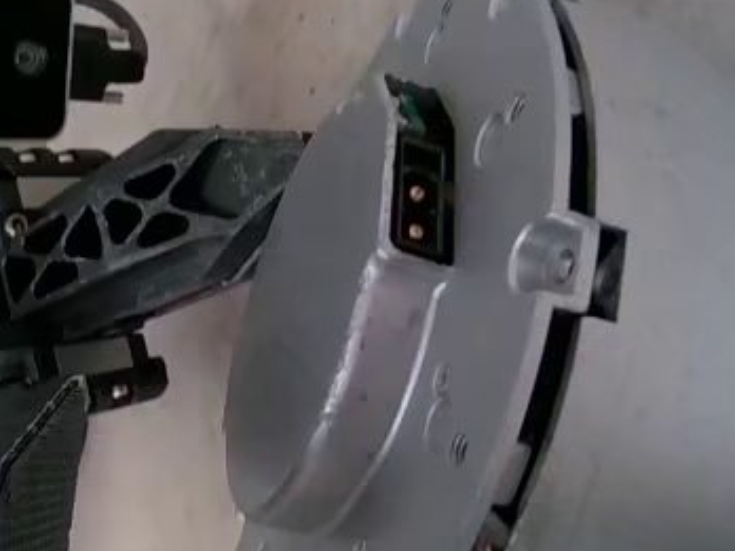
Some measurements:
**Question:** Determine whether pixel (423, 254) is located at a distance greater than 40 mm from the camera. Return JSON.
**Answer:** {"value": true}

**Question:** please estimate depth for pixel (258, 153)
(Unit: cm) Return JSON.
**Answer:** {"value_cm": 12.5}

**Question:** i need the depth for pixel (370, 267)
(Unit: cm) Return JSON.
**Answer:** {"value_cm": 8.0}

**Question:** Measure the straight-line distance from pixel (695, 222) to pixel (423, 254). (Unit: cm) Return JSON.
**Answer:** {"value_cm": 2.3}

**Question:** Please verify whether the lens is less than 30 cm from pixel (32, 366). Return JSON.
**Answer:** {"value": true}

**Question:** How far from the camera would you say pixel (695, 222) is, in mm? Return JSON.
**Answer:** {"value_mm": 72}

